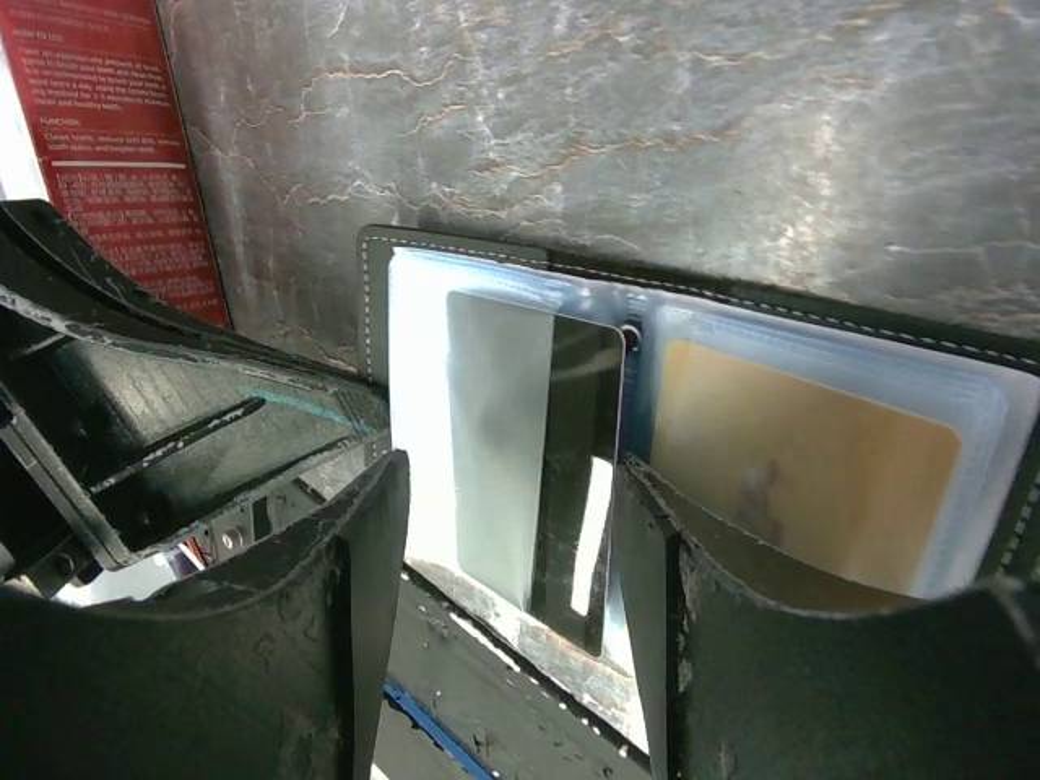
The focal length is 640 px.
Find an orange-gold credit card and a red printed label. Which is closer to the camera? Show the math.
Orange-gold credit card: pixel (797, 470), depth ≈ 12.0 cm
Red printed label: pixel (116, 147), depth ≈ 23.4 cm
Comparison: 12.0 < 23.4
Closer to the camera: orange-gold credit card
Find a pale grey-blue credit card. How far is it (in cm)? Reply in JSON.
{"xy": [528, 462], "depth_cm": 15.9}
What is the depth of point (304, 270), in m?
0.227
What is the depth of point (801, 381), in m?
0.117
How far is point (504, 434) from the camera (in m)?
0.162
